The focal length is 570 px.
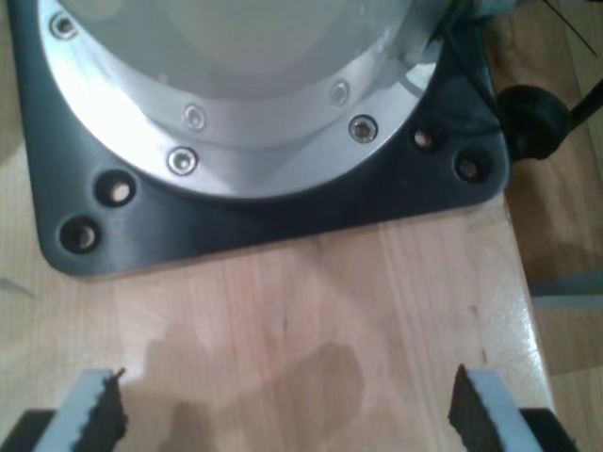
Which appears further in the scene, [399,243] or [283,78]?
[399,243]

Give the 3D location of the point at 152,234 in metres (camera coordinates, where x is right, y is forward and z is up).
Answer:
(-0.045, 0.174, -0.001)

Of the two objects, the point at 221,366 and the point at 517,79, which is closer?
the point at 221,366

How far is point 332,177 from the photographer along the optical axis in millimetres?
162

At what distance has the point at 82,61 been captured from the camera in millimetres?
120

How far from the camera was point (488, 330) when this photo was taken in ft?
0.591

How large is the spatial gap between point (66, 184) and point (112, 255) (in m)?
0.026

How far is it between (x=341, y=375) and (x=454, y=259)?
5.1 centimetres

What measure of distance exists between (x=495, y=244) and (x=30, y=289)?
14.4 cm

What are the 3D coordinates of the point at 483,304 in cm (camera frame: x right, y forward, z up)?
(5.7, 18.1, -2.3)

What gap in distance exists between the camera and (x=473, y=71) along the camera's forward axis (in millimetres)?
183

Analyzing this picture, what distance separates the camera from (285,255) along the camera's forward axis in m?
0.180

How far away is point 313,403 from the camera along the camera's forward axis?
0.175 meters

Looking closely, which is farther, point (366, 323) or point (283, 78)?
point (366, 323)

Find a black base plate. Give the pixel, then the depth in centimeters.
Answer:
(283, 212), 16.4 centimeters

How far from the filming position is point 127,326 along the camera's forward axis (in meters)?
0.175

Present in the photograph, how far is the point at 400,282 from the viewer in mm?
181

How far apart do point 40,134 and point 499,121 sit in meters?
0.141
